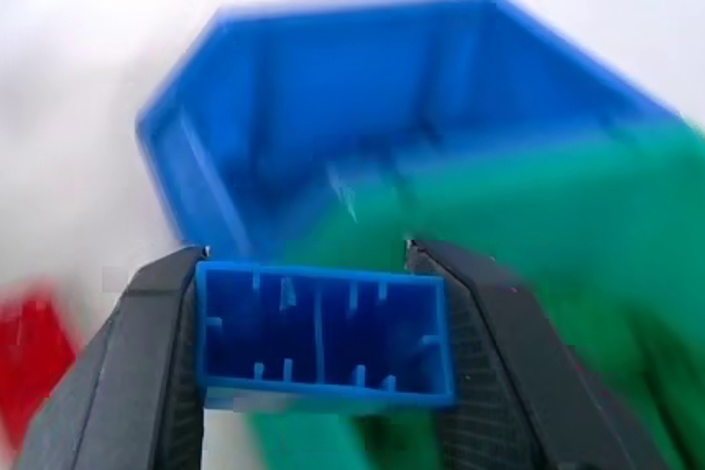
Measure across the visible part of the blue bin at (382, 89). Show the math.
True size ~ 19.2 cm
Edges: (153, 169), (551, 32)
Size in the image = sqrt((551 - 153)**2 + (169 - 32)**2) = 421 px
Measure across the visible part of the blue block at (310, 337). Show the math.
True size ~ 3.1 cm
Edges: (198, 335), (448, 340)
Size in the image = sqrt((448 - 198)**2 + (340 - 335)**2) = 250 px
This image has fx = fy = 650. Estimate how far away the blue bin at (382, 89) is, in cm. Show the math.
Depth = focal length * true size / size in the image = 650 * 19.2 / 421 = 29.6 cm
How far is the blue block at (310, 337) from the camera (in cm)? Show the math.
Depth = focal length * true size / size in the image = 650 * 3.1 / 250 = 8.1 cm
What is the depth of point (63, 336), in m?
0.22
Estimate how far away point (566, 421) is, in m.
0.06
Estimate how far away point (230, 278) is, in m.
0.08
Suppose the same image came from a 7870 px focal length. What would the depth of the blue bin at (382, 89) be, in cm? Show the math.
Depth = focal length * true size / size in the image = 7870 * 19.2 / 421 = 358.9 cm
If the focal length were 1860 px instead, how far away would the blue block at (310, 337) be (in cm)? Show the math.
Depth = focal length * true size / size in the image = 1860 * 3.1 / 250 = 23.1 cm
